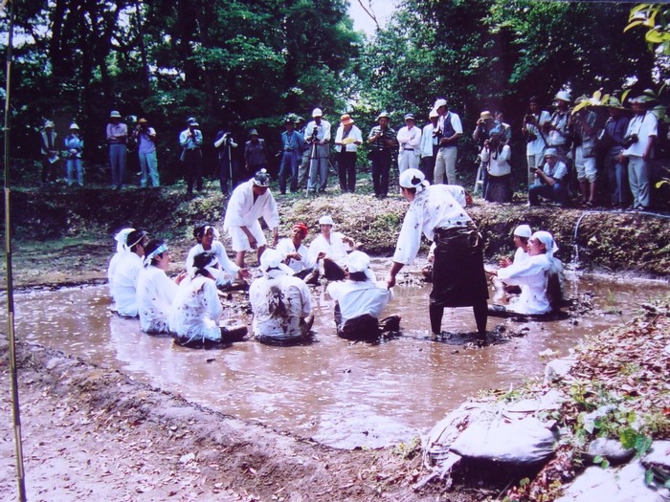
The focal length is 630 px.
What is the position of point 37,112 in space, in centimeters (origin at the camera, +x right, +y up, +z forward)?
(-999, 467, 2102)

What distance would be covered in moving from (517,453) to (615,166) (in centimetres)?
971

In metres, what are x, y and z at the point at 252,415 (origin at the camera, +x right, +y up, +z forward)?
(-0.71, -1.40, 5.33)

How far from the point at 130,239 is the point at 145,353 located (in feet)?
7.42

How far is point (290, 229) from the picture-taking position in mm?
14945

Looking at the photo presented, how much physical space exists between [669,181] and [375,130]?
1108cm

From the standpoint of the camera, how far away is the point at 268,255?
7.36 meters

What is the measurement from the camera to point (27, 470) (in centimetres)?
471

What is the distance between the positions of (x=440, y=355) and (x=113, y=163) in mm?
13420

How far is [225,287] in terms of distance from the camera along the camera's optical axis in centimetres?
1083

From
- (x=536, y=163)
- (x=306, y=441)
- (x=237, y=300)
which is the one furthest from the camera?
(x=536, y=163)

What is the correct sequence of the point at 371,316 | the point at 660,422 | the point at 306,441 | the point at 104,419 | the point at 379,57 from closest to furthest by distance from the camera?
the point at 660,422 → the point at 306,441 → the point at 104,419 → the point at 371,316 → the point at 379,57

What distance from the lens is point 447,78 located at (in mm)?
18031

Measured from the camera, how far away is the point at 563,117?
12.0m

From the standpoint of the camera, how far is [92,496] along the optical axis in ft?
14.0

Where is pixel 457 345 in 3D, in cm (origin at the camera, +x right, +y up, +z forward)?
(142, -109, 722)

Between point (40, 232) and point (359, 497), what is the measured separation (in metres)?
16.0

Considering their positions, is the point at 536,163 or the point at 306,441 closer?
the point at 306,441

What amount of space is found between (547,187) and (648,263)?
2.67 metres

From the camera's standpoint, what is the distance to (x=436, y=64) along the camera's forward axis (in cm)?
1817

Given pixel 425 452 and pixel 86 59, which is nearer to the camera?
pixel 425 452

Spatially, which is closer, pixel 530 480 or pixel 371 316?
pixel 530 480

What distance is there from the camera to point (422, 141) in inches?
573
